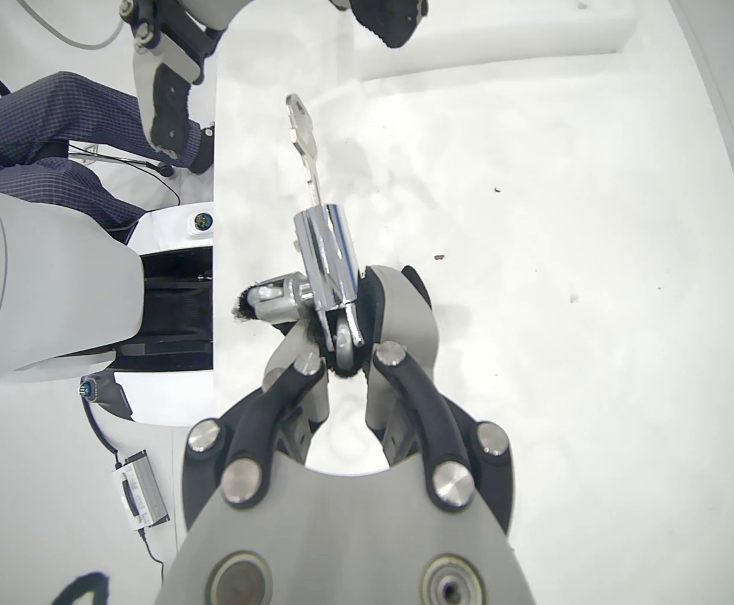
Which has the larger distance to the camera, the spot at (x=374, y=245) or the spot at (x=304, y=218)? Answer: The spot at (x=374, y=245)
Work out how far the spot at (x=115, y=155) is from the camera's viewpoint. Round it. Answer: Approx. 119 centimeters
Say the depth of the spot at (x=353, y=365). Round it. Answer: Approx. 9 centimeters
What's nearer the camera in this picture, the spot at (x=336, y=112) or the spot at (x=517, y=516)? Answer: The spot at (x=517, y=516)
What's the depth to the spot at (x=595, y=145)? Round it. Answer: Approx. 28 centimeters
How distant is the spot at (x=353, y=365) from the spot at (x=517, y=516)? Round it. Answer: Approx. 30 centimeters
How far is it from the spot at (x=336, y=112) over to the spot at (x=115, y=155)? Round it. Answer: Approx. 151 centimeters
